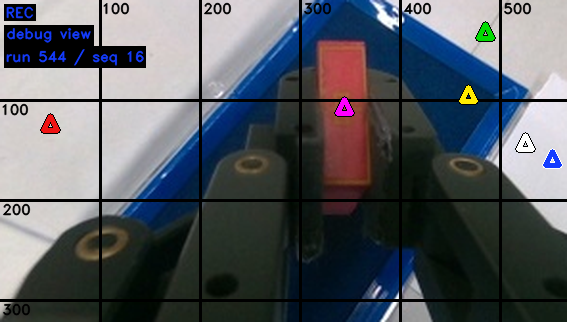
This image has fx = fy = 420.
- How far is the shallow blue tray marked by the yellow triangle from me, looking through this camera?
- 5.6 inches
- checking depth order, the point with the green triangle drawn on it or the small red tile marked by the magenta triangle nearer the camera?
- the small red tile marked by the magenta triangle
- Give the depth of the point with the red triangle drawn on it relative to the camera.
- 6.4 inches
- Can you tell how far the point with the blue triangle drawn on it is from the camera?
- 5.8 inches
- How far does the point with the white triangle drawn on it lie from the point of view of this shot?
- 5.9 inches
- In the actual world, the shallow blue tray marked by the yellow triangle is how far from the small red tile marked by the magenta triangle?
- 2.6 inches
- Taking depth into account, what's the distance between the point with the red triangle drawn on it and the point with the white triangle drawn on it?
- 7.1 inches
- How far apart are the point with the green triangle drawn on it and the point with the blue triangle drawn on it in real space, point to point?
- 2.3 inches
